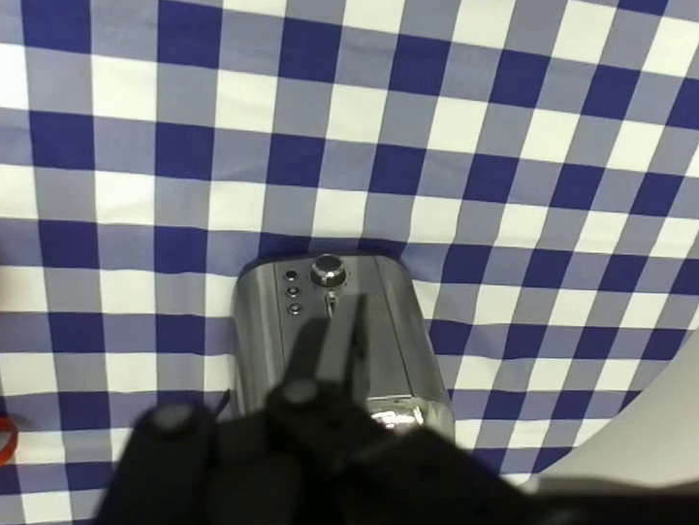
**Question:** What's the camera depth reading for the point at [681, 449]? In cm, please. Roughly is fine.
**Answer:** Depth: 75cm.

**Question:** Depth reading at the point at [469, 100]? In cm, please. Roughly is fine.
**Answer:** 54cm or so.

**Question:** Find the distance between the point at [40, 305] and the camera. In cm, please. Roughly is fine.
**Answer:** The point at [40, 305] sits about 59cm away.

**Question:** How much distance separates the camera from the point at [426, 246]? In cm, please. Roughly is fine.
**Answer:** About 61cm.

